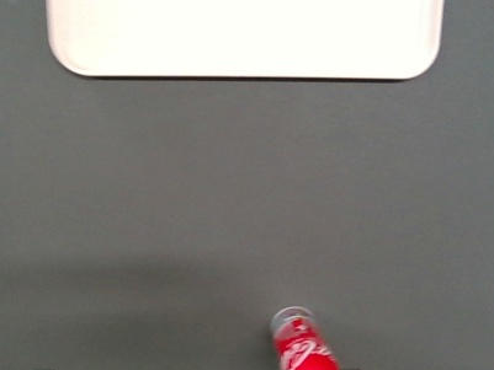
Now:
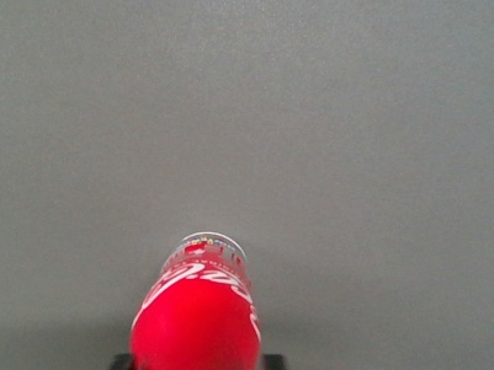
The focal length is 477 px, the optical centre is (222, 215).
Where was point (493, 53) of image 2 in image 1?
[458, 225]
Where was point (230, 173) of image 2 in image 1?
[313, 281]
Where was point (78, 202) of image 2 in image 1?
[229, 292]
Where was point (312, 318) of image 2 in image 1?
[348, 356]
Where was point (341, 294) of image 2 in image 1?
[365, 344]
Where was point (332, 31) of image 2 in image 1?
[375, 210]
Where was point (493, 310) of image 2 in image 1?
[444, 355]
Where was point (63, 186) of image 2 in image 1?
[222, 284]
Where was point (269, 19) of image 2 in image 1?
[342, 203]
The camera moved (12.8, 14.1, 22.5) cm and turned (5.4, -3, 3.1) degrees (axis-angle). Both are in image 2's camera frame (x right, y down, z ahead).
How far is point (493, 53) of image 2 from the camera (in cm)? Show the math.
In image 1: (458, 225)
Lens distortion: small
Without the rotation = (458, 225) rotated by (-5.4, 3, -3.1) degrees = (493, 257)
Shift in y = 257 - 53 = 204 px
Pixels from centre = 257 - 215 = 42 px
Depth = (focal length × move down - pixels from centre × move ahead) / shift = (477 × 14.1 - 42 × 22.5) / 204 = (6725.7 - 945) / 204 = 5780.7 / 204 = 28.3 cm
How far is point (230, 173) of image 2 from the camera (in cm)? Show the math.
In image 1: (313, 281)
Lens distortion: small
Without the rotation = (313, 281) rotated by (-5.4, 3, -3.1) degrees = (346, 323)
Shift in y = 323 - 173 = 150 px
Pixels from centre = 323 - 215 = 108 px
Depth = (focal length × move down - pixels from centre × move ahead) / shift = (477 × 14.1 - 108 × 22.5) / 150 = (6725.7 - 2430) / 150 = 4295.7 / 150 = 28.6 cm
